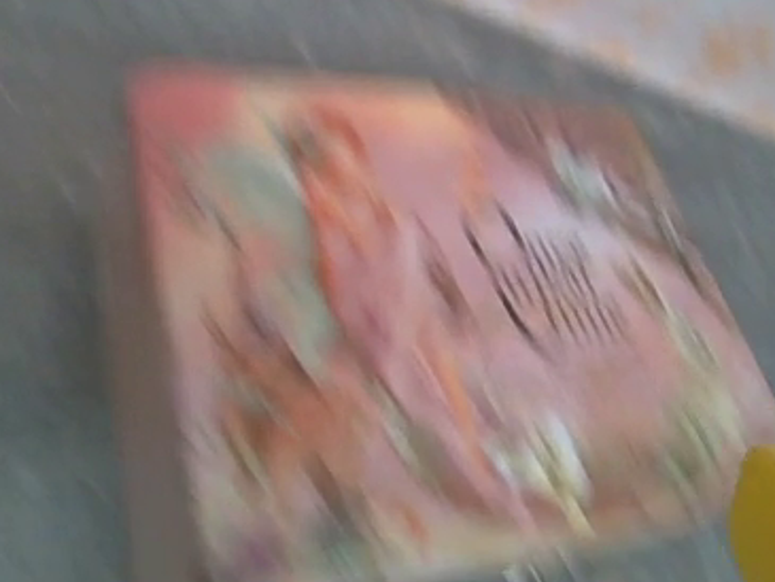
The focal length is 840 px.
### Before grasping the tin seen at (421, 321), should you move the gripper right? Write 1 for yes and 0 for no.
1

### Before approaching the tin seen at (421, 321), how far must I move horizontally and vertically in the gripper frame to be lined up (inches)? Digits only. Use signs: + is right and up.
(1.4, -3.8)

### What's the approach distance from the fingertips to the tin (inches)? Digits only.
6.5

